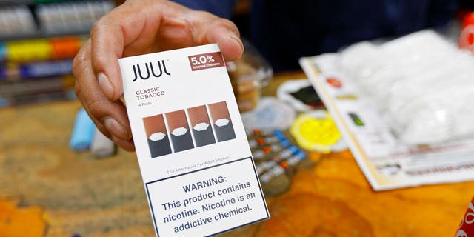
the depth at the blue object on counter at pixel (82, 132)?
~0.532 m
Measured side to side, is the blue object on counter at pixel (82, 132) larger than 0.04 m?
no
